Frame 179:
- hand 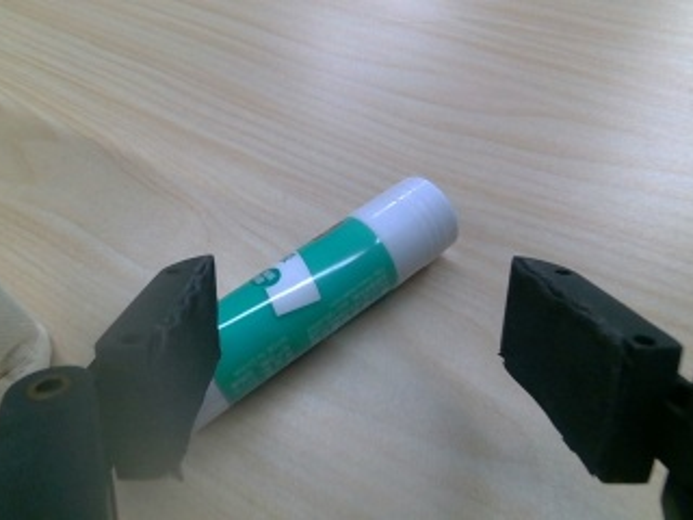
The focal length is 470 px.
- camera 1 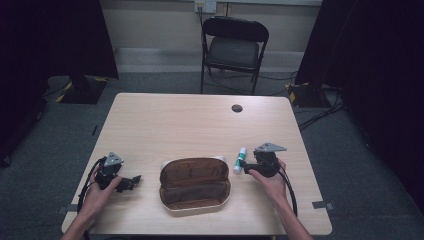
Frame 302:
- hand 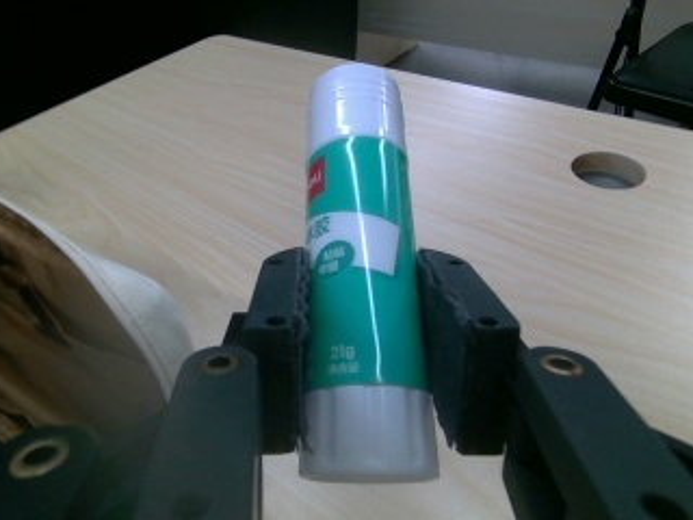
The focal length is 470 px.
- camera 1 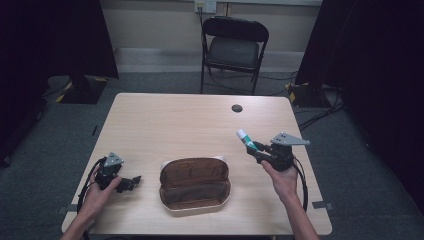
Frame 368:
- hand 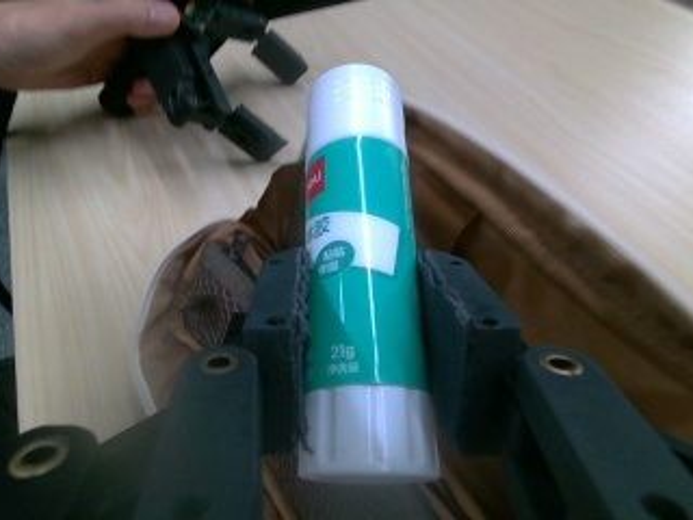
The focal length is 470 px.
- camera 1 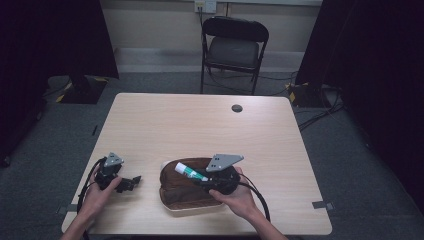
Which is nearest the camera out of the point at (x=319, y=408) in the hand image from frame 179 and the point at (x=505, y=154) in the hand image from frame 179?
The point at (x=319, y=408) in the hand image from frame 179 sits closer.

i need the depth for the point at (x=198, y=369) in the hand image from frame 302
Approximately 2.7 inches.

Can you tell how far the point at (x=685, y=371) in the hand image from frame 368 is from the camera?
Approximately 4.6 inches.

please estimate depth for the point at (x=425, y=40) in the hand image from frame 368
It's 16.8 inches away.

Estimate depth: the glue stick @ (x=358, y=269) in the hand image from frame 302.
It's 3.8 inches away.

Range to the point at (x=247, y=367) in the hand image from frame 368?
Estimated at 2.7 inches.

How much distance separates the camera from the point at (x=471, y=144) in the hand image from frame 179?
7.5 inches or so.

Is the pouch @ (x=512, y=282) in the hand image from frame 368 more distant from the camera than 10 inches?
No.

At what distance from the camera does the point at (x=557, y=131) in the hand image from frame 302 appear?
Somewhere near 16.2 inches.

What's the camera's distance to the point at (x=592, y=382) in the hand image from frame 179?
That's 3.0 inches.

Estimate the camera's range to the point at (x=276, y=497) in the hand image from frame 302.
About 8.2 inches.

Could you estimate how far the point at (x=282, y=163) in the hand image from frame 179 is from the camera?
The depth is 7.3 inches.

